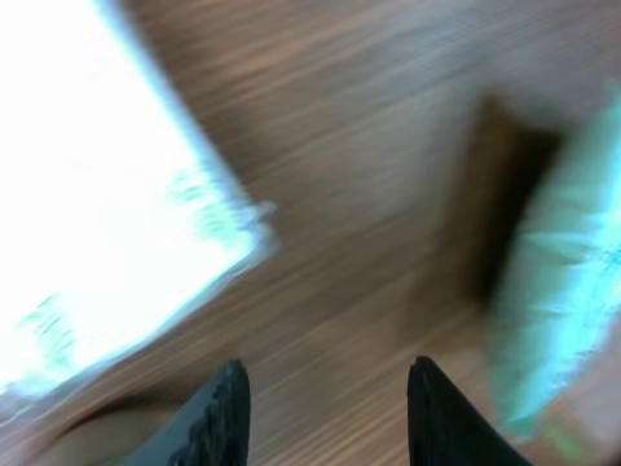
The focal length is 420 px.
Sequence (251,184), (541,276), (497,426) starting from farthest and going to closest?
(497,426)
(541,276)
(251,184)

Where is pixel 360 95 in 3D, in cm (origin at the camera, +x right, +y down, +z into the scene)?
(1.6, -4.3, 13.0)

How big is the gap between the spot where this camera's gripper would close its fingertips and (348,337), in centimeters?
6.6

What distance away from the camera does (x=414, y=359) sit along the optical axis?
17.6 centimetres

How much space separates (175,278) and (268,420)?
83 millimetres

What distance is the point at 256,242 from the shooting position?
13.5cm

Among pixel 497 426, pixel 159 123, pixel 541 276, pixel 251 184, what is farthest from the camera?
pixel 497 426

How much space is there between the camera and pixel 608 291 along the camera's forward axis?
15.0cm

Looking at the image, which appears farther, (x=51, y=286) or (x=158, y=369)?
(x=158, y=369)

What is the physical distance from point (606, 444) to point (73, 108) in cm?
34.5

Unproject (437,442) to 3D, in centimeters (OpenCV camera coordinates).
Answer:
(2.0, 3.3, 6.5)

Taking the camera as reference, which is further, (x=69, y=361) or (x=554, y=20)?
(x=554, y=20)

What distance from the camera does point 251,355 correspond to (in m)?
0.148

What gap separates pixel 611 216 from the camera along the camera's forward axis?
13.8 cm

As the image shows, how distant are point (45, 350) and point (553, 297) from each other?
159 millimetres

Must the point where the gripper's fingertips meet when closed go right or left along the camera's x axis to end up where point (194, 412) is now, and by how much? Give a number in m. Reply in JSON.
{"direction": "left", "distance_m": 0.024}

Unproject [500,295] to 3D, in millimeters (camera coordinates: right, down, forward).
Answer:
(78, 26, 168)

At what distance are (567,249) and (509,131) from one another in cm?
4.8

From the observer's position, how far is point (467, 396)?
0.197m

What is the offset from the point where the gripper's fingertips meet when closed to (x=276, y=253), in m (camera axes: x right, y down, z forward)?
(-0.015, -0.027, 0.043)

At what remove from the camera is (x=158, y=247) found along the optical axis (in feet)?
0.333

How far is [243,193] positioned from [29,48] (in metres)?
0.062

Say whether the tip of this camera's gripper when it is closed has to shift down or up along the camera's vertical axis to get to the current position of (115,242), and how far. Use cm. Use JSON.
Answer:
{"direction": "up", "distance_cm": 3.2}

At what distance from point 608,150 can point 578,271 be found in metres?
0.043

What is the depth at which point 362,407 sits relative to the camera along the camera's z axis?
0.575 feet

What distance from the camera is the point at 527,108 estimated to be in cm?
15.3

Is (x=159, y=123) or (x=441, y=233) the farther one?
(x=441, y=233)
